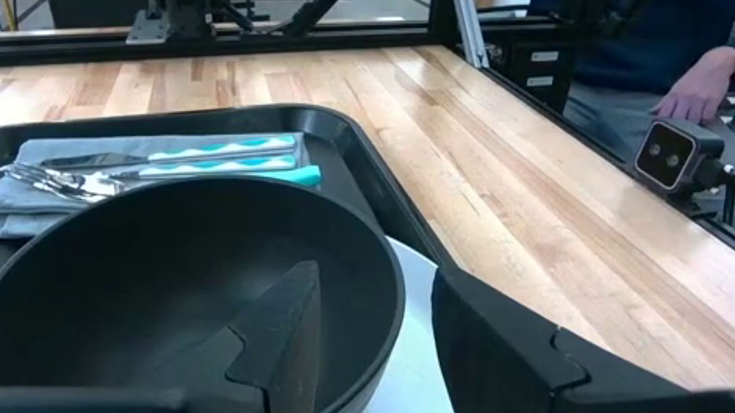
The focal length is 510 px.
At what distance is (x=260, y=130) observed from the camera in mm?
491

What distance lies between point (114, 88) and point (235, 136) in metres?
0.21

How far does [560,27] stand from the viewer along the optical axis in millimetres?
770

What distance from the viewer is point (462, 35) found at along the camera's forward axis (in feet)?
2.26

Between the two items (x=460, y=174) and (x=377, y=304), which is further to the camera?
(x=460, y=174)

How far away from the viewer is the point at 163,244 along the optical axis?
0.809ft

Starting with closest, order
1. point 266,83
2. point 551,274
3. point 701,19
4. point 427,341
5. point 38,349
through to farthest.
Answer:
point 38,349, point 427,341, point 551,274, point 266,83, point 701,19

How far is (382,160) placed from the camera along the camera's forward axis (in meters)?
0.42

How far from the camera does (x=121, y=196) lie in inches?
8.89

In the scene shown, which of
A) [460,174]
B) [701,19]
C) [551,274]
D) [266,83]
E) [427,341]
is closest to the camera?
[427,341]

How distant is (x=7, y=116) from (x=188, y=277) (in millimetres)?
374

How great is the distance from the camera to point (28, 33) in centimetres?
64.9

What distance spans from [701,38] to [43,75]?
3.543 ft

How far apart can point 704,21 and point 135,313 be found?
3.540 feet

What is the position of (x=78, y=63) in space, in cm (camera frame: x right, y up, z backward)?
(-36.9, 18.3, -61.6)

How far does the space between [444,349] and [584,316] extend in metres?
0.23

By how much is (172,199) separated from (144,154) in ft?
0.62

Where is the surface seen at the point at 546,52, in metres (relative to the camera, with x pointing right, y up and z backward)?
(0.272, 0.235, -0.785)

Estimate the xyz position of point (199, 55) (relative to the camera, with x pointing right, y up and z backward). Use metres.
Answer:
(-0.224, 0.201, -0.653)

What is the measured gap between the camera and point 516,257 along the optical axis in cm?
34.2

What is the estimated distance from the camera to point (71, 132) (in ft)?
1.47

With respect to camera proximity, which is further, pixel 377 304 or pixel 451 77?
pixel 451 77

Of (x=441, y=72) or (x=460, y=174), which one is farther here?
(x=441, y=72)
